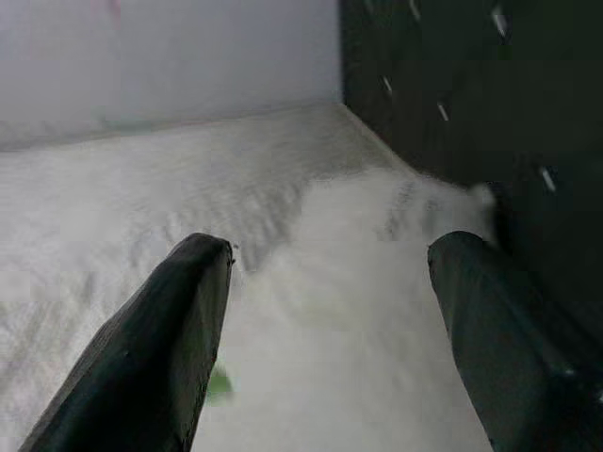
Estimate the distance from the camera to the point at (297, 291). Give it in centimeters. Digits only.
39

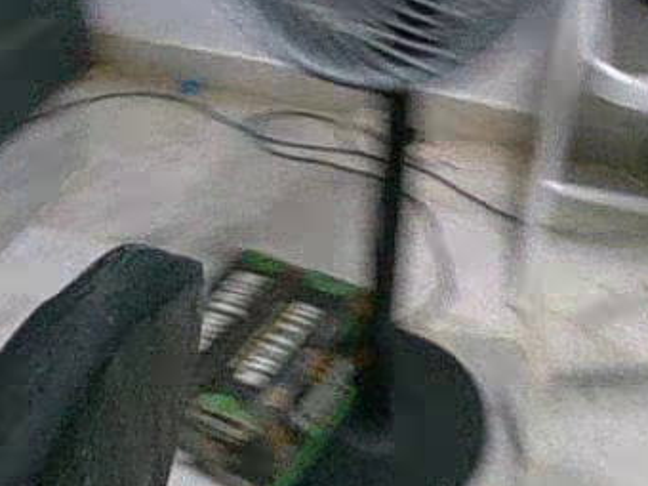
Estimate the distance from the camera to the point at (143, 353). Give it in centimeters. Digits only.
8

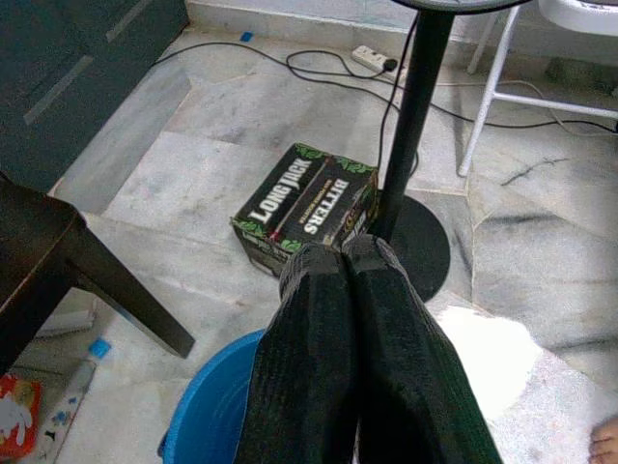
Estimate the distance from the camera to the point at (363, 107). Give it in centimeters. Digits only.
103

